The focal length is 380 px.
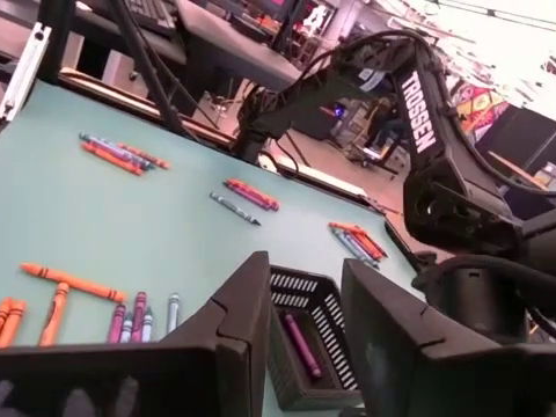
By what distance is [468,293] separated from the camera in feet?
0.807

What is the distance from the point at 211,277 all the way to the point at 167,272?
0.054 metres

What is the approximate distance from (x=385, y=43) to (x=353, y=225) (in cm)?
44.1

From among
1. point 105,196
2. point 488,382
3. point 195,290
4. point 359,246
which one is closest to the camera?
point 488,382

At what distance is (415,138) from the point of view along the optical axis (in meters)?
0.340

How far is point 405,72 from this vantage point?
38.1 centimetres

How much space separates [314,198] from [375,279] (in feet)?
2.335

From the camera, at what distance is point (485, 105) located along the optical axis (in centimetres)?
448.2

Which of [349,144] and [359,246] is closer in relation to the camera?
[359,246]

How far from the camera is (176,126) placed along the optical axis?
0.671 meters

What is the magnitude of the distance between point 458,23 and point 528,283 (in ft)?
18.170

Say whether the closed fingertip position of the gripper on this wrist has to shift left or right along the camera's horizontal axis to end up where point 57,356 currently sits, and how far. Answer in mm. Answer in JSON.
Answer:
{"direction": "left", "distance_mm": 32}

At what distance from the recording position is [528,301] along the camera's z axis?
0.230 metres

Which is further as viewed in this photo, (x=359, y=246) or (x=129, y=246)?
(x=359, y=246)

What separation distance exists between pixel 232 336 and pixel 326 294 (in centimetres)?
41.2

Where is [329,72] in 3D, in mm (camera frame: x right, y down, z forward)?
(70, -184, 505)

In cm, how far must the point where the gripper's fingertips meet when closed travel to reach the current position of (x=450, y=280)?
18.8

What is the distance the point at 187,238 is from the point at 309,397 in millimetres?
245

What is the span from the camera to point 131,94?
70.3 cm

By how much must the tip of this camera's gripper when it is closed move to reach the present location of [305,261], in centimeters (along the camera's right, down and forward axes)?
(3.2, 6.2, 46.8)

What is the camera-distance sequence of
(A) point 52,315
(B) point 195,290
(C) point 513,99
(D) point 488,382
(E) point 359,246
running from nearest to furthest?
(D) point 488,382, (A) point 52,315, (B) point 195,290, (E) point 359,246, (C) point 513,99

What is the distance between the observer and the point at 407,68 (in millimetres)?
382

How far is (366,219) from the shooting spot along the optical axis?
860 mm

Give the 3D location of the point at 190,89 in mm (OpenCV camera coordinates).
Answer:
(-239, -325, 1024)

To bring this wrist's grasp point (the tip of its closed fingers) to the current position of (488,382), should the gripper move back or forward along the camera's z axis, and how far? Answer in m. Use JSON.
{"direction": "back", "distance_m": 0.065}

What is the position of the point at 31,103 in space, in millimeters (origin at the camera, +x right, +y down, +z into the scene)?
(-358, -152, 538)

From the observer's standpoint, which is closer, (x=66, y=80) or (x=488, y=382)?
(x=488, y=382)
